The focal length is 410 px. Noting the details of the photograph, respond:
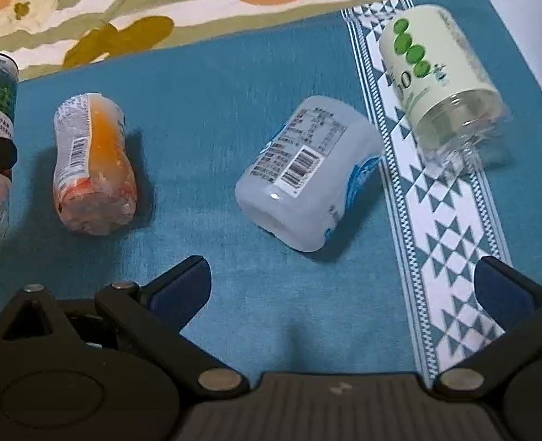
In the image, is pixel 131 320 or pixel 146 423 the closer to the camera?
pixel 146 423

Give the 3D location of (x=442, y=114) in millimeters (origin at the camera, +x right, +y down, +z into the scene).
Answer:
(98, -60, 217)

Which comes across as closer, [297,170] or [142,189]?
[297,170]

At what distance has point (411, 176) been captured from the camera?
0.841 ft

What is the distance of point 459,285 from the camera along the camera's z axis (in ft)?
0.737

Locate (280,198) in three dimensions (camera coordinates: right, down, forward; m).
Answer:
(0.005, -0.011, 0.206)

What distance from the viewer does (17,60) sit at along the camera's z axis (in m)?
0.697

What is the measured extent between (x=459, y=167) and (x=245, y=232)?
0.148 m

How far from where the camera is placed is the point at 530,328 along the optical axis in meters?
0.066

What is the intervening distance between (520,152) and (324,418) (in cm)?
26.3

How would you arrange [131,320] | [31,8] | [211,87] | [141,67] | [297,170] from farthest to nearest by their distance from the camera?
[31,8] > [141,67] > [211,87] > [297,170] > [131,320]

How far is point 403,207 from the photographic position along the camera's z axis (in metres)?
0.250

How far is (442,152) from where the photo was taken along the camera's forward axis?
244 mm

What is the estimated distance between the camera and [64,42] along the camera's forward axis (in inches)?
27.39

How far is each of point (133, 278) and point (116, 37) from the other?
56.3 centimetres

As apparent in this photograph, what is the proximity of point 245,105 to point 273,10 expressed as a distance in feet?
1.263

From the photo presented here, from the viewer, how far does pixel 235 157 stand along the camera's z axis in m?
0.288

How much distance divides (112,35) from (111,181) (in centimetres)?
55.2

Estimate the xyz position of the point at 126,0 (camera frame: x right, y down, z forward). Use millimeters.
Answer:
(-302, -413, 693)

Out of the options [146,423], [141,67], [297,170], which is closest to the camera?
[146,423]

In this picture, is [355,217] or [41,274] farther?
[41,274]

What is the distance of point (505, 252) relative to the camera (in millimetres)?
225

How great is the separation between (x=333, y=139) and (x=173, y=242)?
5.06 inches
